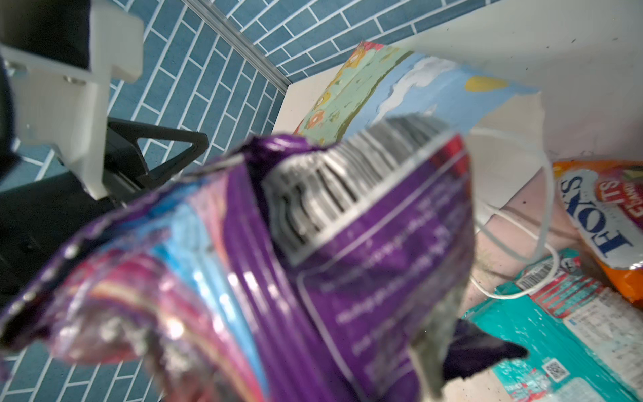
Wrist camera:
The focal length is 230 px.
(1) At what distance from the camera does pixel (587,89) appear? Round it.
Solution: Approx. 25 centimetres
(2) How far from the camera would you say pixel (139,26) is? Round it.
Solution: Approx. 12 centimetres
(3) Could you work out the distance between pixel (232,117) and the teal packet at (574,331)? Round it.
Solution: Approx. 77 centimetres
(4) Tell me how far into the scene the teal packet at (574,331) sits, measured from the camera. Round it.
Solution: Approx. 17 centimetres
